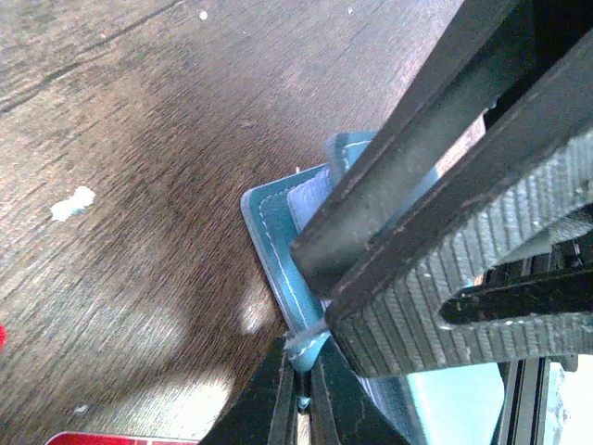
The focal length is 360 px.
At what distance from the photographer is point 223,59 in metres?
0.100

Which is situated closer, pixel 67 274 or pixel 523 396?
pixel 67 274

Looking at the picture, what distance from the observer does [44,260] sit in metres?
0.066

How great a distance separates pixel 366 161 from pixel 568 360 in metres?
0.259

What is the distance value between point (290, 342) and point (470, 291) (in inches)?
1.69

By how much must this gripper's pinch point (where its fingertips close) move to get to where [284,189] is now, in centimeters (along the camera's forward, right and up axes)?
(0.8, -0.5, 4.5)

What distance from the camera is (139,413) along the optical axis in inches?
2.89

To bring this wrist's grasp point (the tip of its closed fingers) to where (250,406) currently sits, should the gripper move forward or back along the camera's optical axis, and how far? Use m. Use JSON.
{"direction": "back", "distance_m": 0.036}

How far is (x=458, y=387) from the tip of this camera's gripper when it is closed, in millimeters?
43

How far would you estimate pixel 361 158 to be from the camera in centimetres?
6.8

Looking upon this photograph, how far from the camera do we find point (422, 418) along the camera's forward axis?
0.090 metres

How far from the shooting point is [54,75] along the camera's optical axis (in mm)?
72

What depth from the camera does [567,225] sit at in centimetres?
8.6

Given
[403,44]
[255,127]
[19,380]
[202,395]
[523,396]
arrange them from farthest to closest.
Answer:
[523,396]
[403,44]
[255,127]
[202,395]
[19,380]

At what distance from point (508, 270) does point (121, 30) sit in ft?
0.734

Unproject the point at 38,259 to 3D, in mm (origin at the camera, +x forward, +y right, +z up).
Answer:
(66, -48, -6)

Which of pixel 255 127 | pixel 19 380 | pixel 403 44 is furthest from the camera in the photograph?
pixel 403 44

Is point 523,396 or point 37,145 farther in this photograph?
point 523,396

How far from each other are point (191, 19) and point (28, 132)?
5.1 cm

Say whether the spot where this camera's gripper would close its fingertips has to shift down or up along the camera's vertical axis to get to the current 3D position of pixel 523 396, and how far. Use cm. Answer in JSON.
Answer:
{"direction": "down", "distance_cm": 6.0}

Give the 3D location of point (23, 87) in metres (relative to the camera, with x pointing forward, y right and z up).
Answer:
(0.068, -0.052, 0.026)

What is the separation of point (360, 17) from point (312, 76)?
0.156 ft

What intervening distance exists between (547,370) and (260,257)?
0.230 m

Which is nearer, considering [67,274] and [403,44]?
[67,274]

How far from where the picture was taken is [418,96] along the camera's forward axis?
6.6 cm

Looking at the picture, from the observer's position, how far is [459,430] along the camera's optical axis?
95 millimetres

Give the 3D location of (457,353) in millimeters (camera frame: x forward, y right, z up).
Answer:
(57, 25, -20)
